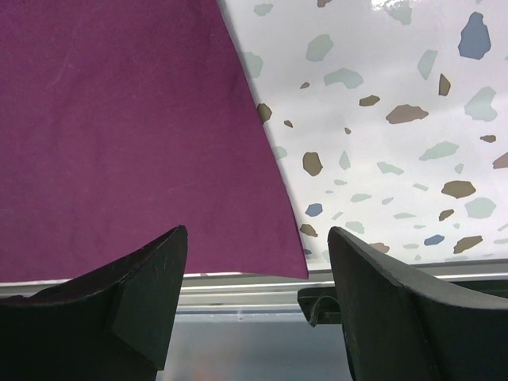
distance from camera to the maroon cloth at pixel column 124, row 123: 7.6 in
